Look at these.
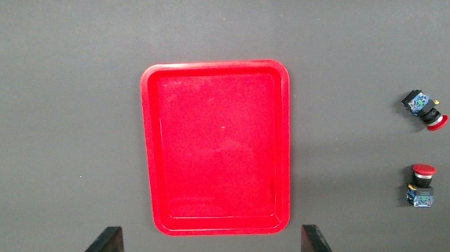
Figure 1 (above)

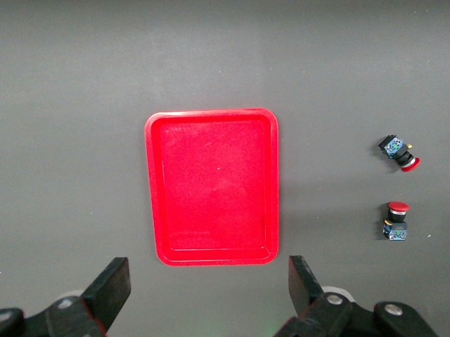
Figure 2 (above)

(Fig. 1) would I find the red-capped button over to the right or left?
right
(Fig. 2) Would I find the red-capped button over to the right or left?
right
